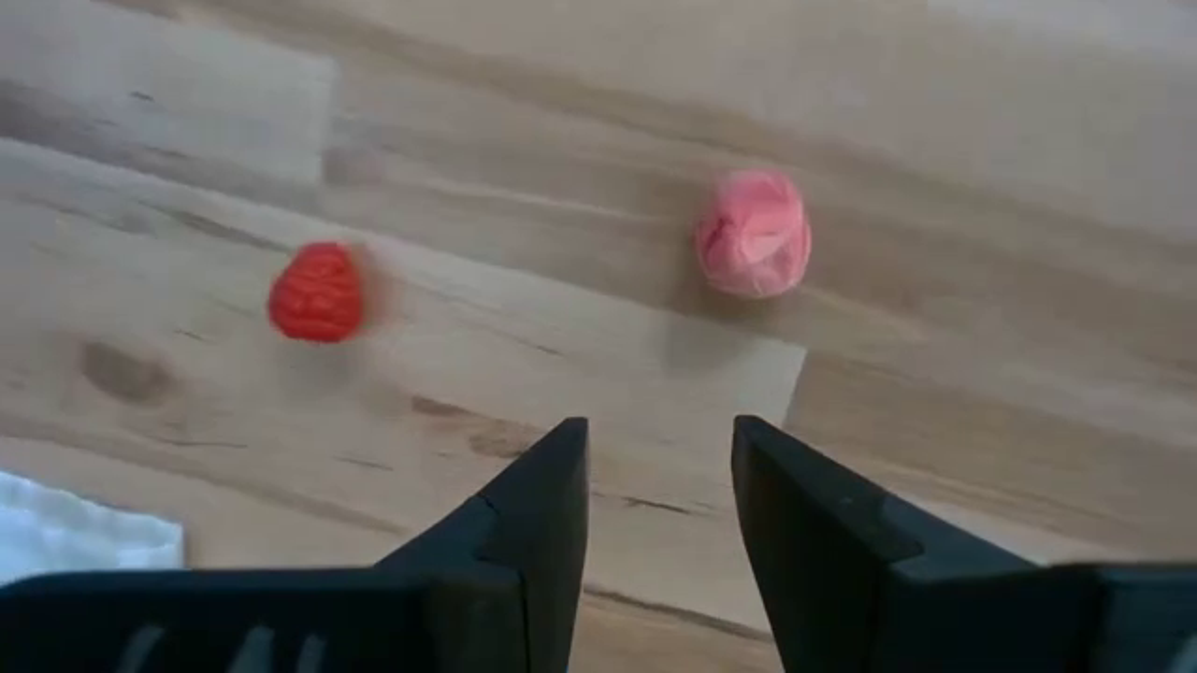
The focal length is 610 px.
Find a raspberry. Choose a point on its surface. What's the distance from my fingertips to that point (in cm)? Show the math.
Where the fingertips would meet: pixel (669, 441), depth ≈ 10.9 cm
Raspberry: pixel (315, 294), depth ≈ 16.0 cm
Forward = object depth − fingertip depth = 16.0 − 10.9 = 5.1 cm
Right of the fingertips ≈ -8.9 cm
Down from the fingertips ≈ -3.0 cm
Straight-line distance = √(forward² + right² + down²) = √(5.1² + (-8.9)² + (-3.0)²) = 10.7 cm
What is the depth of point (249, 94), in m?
0.169
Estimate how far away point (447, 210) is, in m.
0.168
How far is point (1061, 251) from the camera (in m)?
0.149
